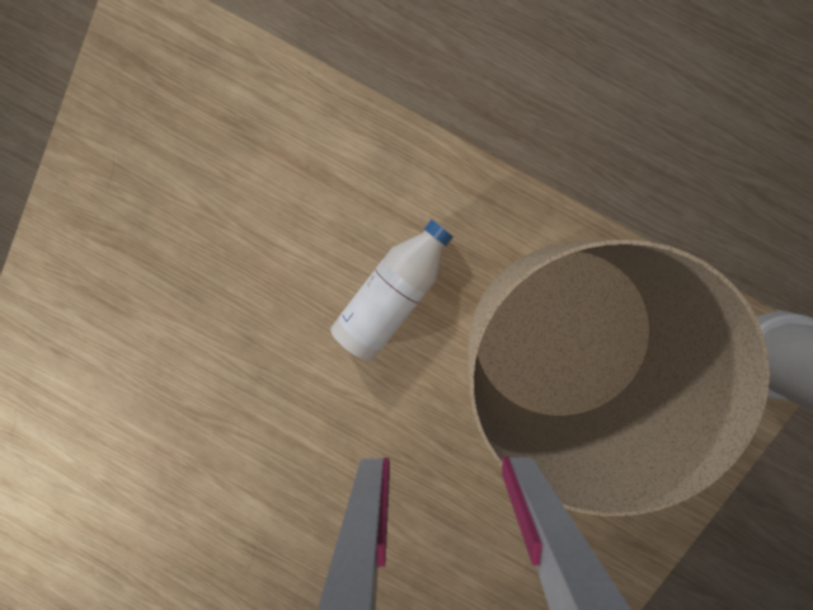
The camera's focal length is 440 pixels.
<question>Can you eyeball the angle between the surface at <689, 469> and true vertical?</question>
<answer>0 degrees</answer>
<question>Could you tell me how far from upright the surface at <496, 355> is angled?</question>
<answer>90 degrees</answer>
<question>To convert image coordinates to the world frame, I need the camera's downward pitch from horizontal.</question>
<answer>79 degrees</answer>
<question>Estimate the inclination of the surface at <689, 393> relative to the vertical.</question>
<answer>2 degrees</answer>
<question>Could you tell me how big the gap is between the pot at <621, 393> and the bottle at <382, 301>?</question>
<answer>5.0 centimeters</answer>
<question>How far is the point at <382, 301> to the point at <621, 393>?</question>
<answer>28.0 centimeters</answer>
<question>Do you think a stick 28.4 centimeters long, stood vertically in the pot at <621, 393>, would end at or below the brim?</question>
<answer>no</answer>
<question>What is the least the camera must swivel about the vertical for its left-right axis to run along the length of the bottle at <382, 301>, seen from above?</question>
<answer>52 degrees</answer>
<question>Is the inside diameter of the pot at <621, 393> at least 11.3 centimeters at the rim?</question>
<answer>yes</answer>
